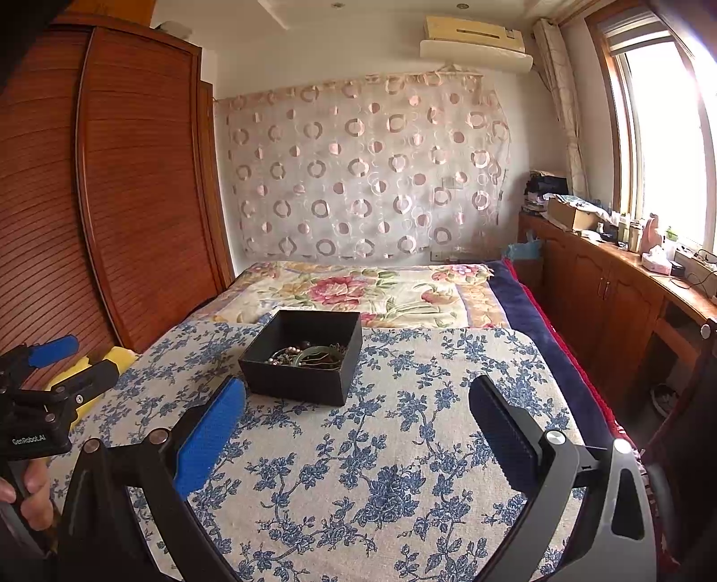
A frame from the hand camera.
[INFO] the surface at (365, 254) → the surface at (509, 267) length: 1.20 m.
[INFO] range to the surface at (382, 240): 2.16 m.
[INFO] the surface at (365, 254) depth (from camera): 2.23 m.
